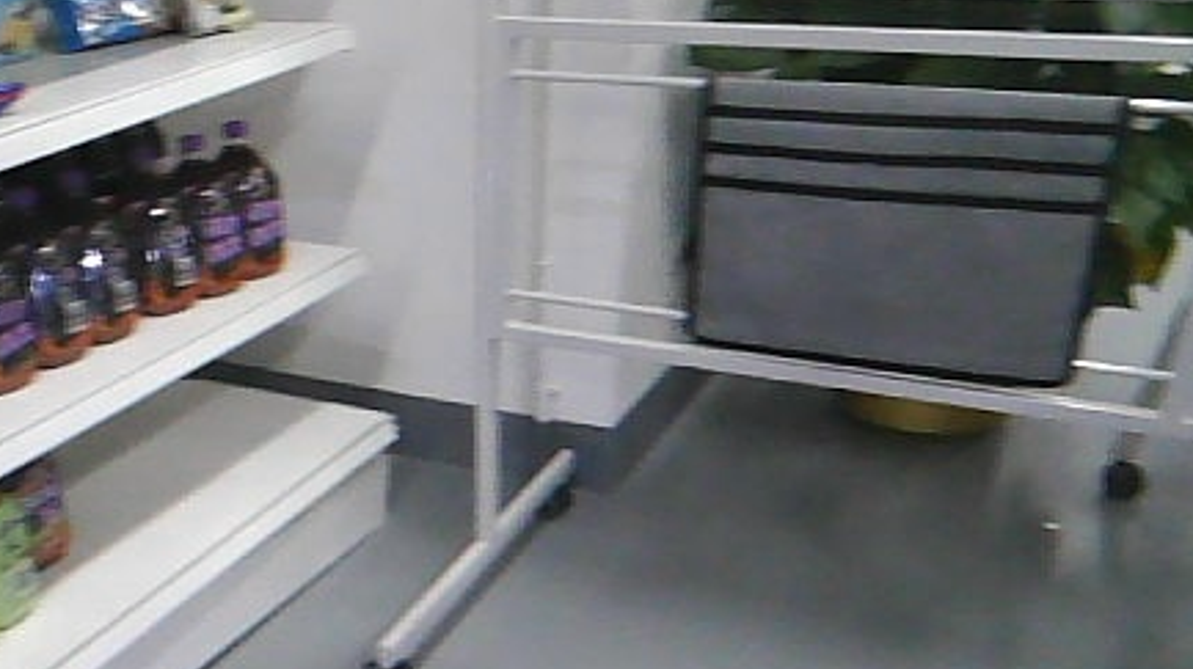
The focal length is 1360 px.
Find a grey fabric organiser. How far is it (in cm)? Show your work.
Location: (883, 224)
Edges: (701, 216), (1094, 242)
Size in pixels = √((1094 - 701)² + (242 - 216)²) = 394 px
True size ≈ 38.2 cm
Distance from the camera = focal length · true size / size in pixels = 1360 · 38.2 / 394 = 131.9 cm
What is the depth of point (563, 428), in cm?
212.6
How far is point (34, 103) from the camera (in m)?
1.398
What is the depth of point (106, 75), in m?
1.510
